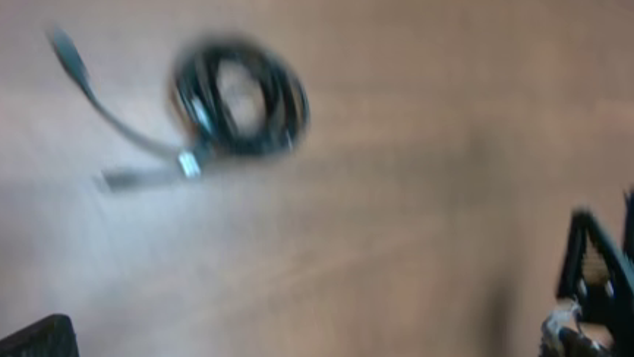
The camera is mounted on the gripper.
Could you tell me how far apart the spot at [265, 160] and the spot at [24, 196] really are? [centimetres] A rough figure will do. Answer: 20 cm
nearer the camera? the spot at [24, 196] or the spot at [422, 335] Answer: the spot at [24, 196]
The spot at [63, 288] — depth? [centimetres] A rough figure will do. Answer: 36 cm
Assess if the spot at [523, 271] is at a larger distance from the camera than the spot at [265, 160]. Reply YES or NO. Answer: YES
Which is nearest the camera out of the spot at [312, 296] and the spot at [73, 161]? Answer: the spot at [73, 161]
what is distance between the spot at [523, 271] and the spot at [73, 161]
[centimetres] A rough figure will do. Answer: 55 cm
